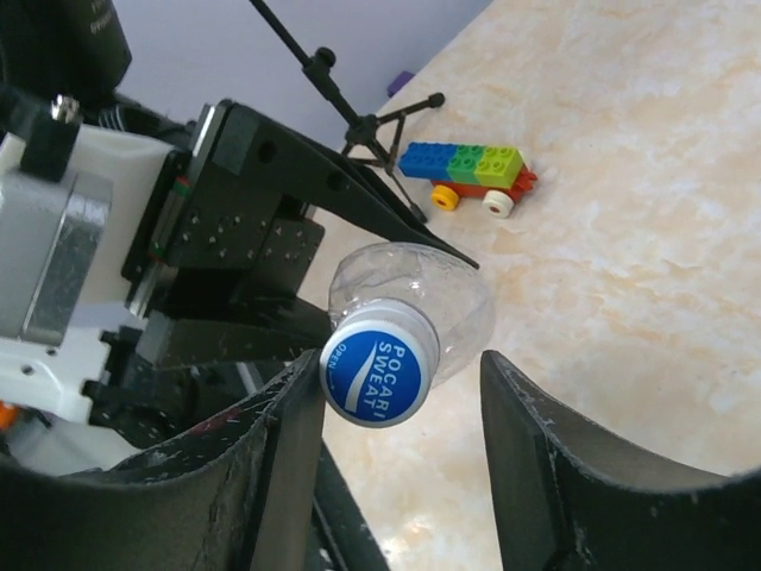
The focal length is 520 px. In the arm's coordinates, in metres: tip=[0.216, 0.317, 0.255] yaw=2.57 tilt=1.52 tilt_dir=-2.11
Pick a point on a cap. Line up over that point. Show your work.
Cap: pixel (381, 351)
Spot straight below the gripper: (403, 359)
Gap right in the picture ≈ 0.005 m, after correcting for the viewing angle (in raw pixels, the point is left of the landing spot)
Gap up in the picture ≈ -0.009 m
Picture right, in the arm's axes = (cos(yaw), sin(yaw)) = (cos(2.57), sin(2.57)) = (-0.841, 0.541)
Picture up, in the arm's axes = (-sin(yaw), cos(yaw)) = (-0.541, -0.841)
Move = gap right × picture right + gap up × picture up = 0.005 × (-0.841, 0.541) + (-0.009) × (-0.541, -0.841) = (0.001, 0.010) m
New position = tip + move = (0.216, 0.317) + (0.001, 0.010) = (0.217, 0.327) m
Length of the move = √(0.001² + 0.010²) = 0.010 m
Lined up before the move (within 0.02 m)? 0.010 < 0.02, so yes
